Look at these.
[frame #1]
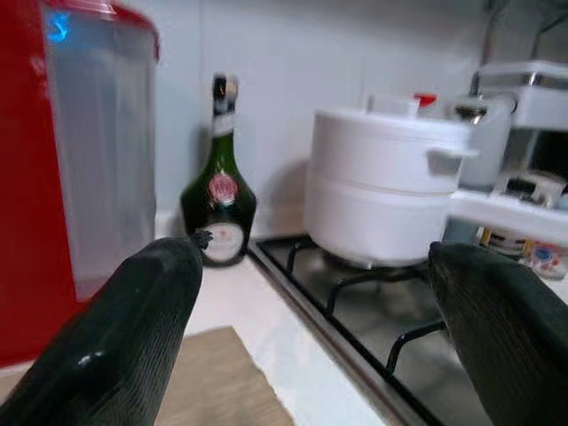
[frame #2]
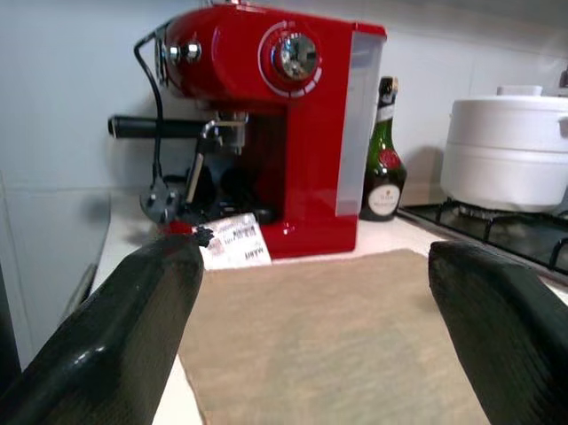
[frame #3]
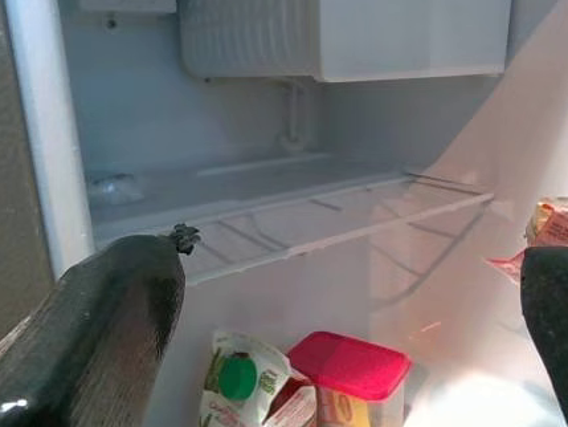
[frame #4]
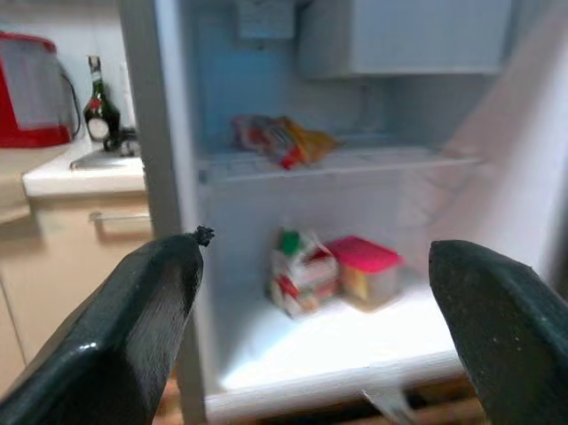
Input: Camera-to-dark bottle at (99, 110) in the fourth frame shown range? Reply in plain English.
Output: Roughly 1.000 metres from the viewpoint.
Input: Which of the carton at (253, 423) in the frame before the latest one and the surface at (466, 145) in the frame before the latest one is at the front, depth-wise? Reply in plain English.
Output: Closer: the carton at (253, 423) in the frame before the latest one
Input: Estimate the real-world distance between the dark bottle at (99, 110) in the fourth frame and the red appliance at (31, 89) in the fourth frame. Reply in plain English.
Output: Best guess: 0.158 metres.
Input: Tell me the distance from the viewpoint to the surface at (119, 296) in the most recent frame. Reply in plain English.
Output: About 0.065 metres.
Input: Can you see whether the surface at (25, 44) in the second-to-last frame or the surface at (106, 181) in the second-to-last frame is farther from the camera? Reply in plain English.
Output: Looks like the surface at (106, 181) in the second-to-last frame.
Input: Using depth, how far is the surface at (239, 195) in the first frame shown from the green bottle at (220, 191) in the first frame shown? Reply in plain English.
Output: Roughly 0.023 metres in a straight line.
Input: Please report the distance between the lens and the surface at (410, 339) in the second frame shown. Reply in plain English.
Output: The camera is 0.283 metres from the surface at (410, 339) in the second frame shown.
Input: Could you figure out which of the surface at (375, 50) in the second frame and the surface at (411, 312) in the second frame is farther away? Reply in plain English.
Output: It's the surface at (375, 50) in the second frame.
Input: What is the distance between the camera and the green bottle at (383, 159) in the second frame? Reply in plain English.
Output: It's roughly 0.589 metres from the lens.
